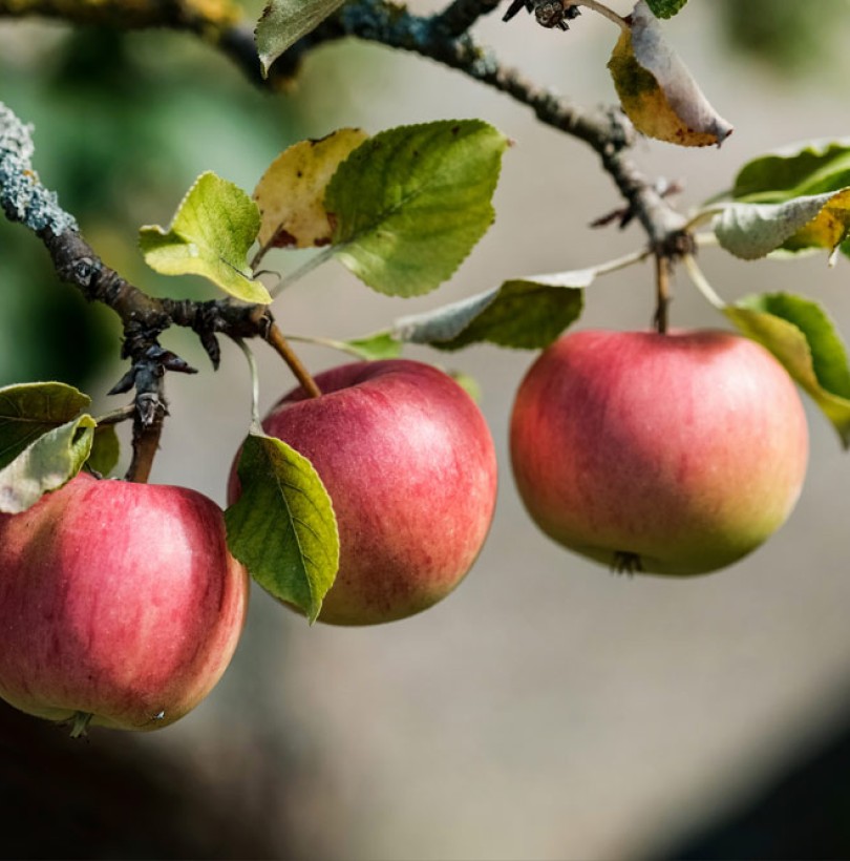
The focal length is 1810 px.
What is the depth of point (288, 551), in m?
0.369
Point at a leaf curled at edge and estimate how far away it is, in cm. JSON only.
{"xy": [504, 313], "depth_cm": 45.6}
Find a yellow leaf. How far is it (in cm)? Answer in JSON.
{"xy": [301, 190], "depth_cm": 41.7}
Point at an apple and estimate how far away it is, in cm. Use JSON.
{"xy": [659, 446], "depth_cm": 43.6}
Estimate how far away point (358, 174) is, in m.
0.407
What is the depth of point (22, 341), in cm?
60.1
